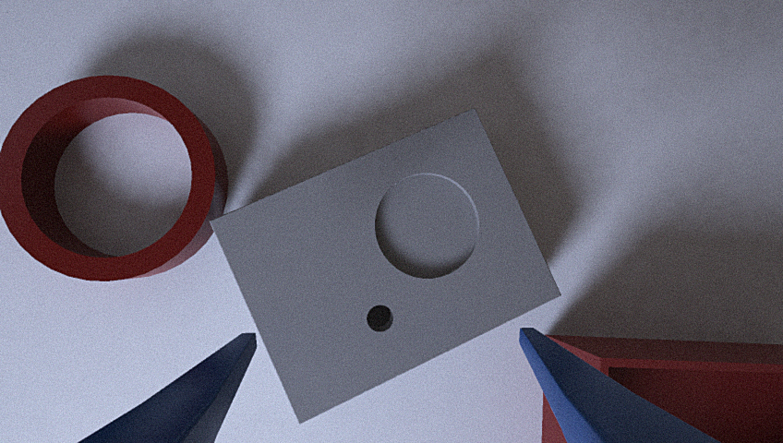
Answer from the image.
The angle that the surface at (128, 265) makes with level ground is 0°.
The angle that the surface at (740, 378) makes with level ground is 0°.
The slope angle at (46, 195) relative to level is 90°.
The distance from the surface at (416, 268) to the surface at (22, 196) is 7 in.
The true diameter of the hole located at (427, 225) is 2 in.
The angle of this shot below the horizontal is 83°.
